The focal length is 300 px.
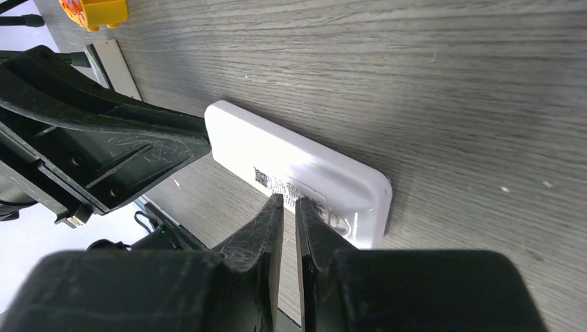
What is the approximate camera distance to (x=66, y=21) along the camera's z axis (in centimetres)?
38.5

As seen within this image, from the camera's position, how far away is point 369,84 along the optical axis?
12.1 centimetres

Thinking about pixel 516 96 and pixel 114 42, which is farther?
pixel 114 42

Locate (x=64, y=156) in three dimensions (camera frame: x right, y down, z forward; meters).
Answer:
(-0.140, -0.006, 0.179)

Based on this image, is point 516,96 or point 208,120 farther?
point 208,120

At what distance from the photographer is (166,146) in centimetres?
19.5

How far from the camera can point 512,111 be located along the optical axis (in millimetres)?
90

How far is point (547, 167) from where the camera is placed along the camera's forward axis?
3.56 inches

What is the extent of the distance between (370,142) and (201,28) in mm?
128

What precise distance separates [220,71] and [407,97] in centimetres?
12.4

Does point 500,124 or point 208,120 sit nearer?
point 500,124

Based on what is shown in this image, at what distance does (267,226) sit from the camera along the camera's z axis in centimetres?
9.9

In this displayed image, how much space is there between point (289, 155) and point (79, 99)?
14.6 cm

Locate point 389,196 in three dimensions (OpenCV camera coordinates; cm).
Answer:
(4.1, 1.3, 13.2)

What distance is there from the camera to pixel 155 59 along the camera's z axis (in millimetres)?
250

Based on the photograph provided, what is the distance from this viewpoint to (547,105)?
0.275ft

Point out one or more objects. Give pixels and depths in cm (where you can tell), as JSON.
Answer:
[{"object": "orange-yellow toy", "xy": [97, 10]}, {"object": "remote", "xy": [291, 155], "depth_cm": 14.9}]

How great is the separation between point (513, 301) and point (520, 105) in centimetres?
7.9
